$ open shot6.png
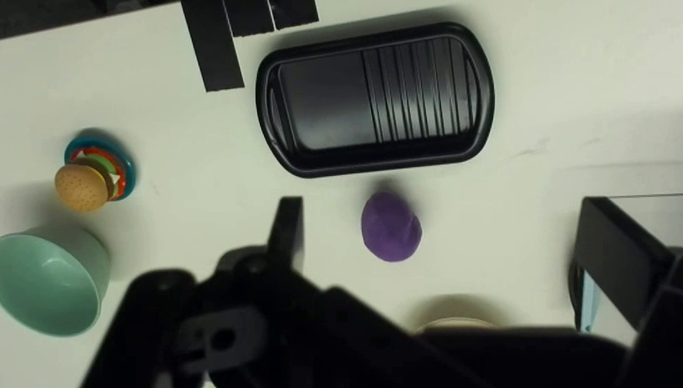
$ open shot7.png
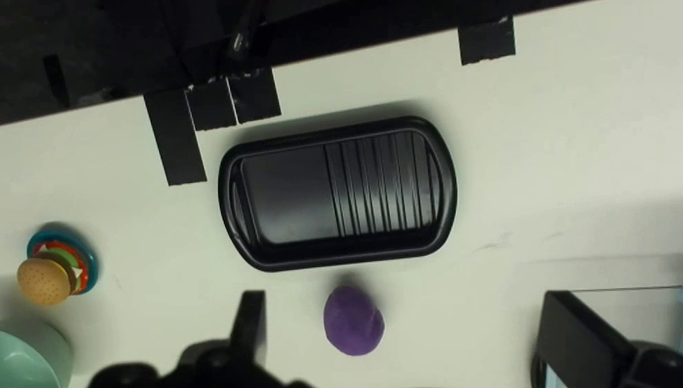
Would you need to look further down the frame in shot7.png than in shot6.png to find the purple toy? Yes.
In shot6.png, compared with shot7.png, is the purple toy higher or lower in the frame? Higher.
